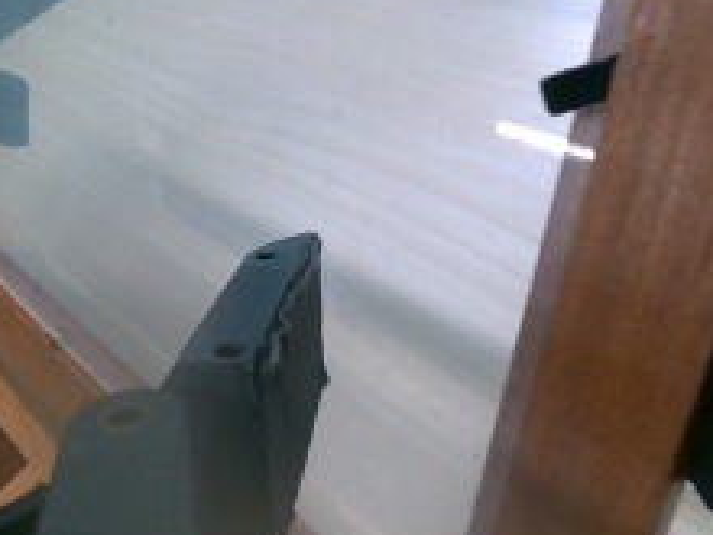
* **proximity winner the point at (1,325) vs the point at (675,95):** The point at (675,95)
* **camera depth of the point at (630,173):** 67 mm
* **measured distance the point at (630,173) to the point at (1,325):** 199 mm
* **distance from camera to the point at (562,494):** 76 mm
